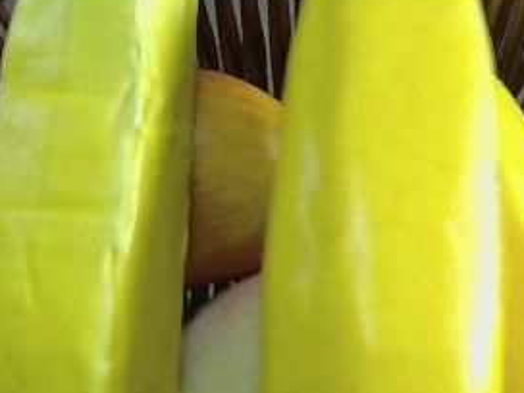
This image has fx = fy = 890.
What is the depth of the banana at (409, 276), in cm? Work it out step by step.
Real size ≈ 3.2 cm
Edge pixels: (265, 273), (496, 279)
Apparent size = √((496 - 265)² + (279 - 273)²) = 231 px
Distance from the camera = focal length × real size / apparent size = 890 × 3.2 / 231 = 12.3 cm
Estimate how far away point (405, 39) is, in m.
0.135
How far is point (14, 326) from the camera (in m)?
0.152
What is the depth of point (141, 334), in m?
0.158
